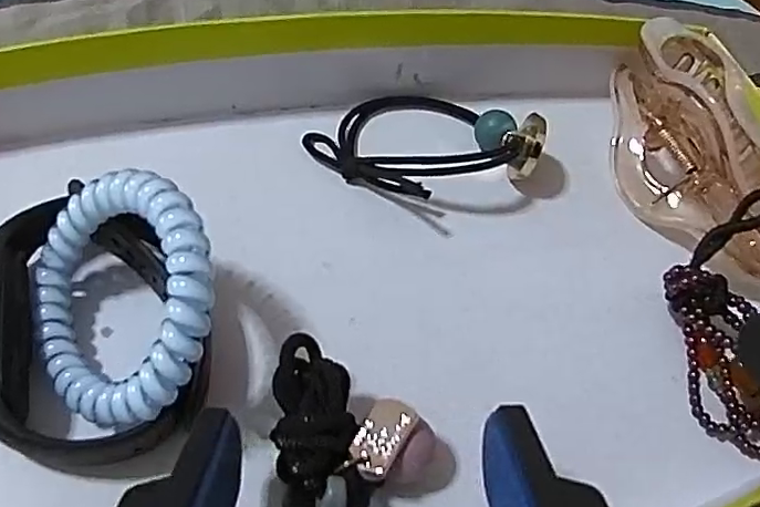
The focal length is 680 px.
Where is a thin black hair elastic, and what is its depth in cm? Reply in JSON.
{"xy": [507, 144], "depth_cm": 19.1}
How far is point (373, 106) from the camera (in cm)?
20.7
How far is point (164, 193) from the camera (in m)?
0.13
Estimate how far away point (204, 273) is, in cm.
12.6
